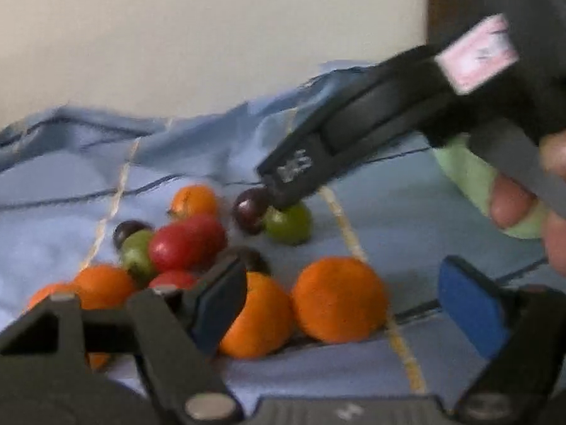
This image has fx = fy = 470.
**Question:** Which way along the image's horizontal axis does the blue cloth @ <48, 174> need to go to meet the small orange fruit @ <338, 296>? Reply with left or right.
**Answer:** Right.

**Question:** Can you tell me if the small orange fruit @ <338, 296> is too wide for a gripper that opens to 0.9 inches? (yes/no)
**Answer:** Yes.

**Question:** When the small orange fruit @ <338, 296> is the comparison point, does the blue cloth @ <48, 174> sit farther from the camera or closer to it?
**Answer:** Farther.

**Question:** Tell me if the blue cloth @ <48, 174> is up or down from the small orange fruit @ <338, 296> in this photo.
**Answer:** Up.

